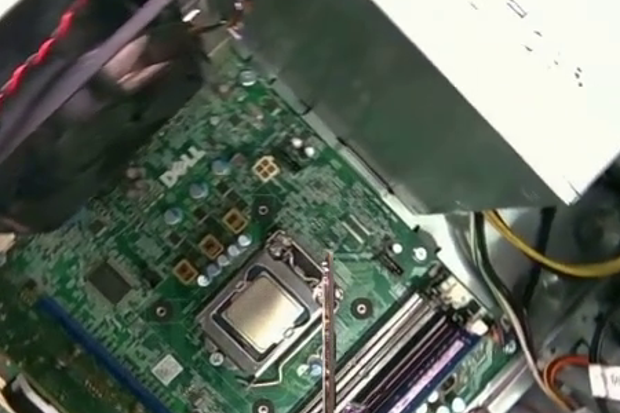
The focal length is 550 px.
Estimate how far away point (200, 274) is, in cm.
28.8
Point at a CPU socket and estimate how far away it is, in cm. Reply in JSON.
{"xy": [259, 315], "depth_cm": 28.5}
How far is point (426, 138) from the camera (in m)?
0.203
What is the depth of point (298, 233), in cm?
29.3
